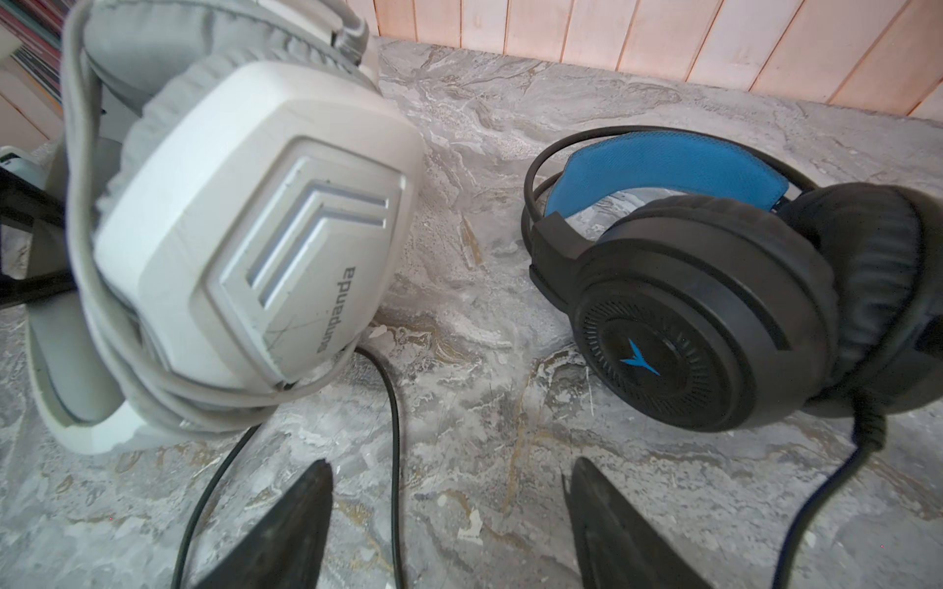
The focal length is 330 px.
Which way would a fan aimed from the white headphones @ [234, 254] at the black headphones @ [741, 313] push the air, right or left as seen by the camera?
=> right
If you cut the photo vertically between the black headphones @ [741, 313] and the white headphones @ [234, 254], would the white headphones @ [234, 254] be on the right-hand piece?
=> no
